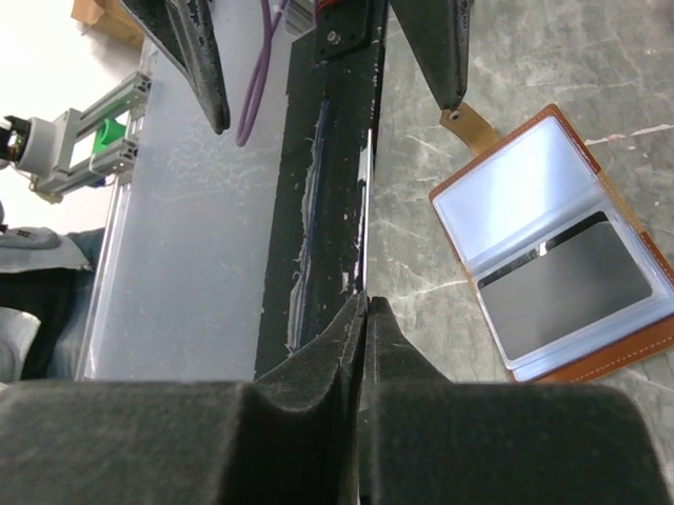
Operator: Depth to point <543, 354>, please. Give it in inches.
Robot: ~9.6 inches.
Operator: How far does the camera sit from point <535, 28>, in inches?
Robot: ~11.9 inches.
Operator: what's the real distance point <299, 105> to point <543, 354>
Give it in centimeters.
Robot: ~34.2 centimeters.
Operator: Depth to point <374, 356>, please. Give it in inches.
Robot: ~3.7 inches.
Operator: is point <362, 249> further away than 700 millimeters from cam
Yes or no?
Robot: No.
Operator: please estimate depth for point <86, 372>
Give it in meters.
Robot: ~0.710 meters.
